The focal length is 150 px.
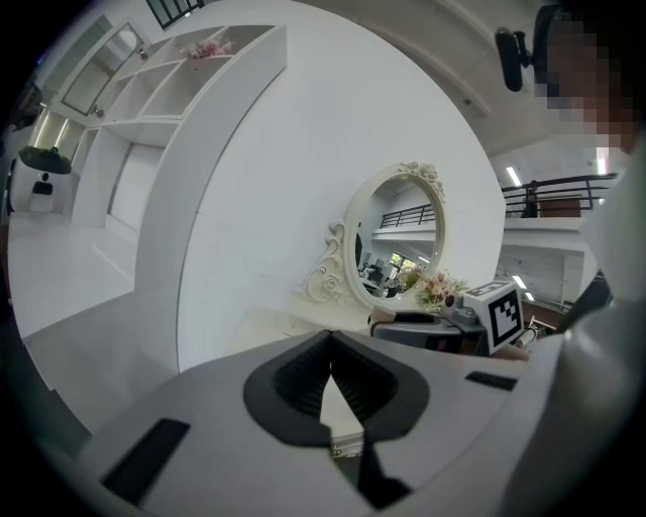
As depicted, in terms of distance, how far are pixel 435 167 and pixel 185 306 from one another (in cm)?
135.0

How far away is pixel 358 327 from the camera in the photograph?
60.4cm

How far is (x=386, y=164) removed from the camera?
55.7 cm

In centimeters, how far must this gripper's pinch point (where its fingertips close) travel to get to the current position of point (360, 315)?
54.6

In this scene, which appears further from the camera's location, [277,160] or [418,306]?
[418,306]

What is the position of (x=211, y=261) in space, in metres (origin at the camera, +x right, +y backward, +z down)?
(-0.440, -0.514, 0.011)

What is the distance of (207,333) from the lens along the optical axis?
1.760 ft

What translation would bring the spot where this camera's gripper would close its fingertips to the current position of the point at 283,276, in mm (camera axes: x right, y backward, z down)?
(-167, -461, 16)

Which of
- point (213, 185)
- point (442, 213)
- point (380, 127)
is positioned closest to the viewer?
point (213, 185)

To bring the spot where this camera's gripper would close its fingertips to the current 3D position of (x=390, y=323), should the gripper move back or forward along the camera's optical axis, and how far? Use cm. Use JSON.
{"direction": "forward", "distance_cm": 5.8}

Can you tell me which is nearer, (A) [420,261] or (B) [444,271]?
(B) [444,271]

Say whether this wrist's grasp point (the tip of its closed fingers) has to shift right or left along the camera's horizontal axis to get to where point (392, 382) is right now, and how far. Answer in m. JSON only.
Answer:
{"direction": "right", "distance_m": 0.020}

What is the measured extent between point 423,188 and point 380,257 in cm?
41.7

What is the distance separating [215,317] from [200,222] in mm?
393

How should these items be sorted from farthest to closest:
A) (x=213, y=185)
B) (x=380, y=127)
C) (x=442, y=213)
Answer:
1. (x=442, y=213)
2. (x=380, y=127)
3. (x=213, y=185)

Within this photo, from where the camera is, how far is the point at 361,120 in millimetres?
523

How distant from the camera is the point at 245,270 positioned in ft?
1.781

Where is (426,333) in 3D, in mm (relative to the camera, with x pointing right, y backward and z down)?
(113, -140, 84)

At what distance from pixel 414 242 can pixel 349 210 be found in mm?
355

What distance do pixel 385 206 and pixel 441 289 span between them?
1.348ft

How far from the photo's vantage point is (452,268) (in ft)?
2.199

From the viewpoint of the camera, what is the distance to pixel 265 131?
48.6 cm

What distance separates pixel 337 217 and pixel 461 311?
50.0 centimetres

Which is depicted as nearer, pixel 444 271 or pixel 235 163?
pixel 235 163

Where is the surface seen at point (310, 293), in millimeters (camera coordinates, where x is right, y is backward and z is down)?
(-52, -556, 131)

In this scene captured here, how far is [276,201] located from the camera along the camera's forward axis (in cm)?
53.4

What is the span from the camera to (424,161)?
58.5 cm
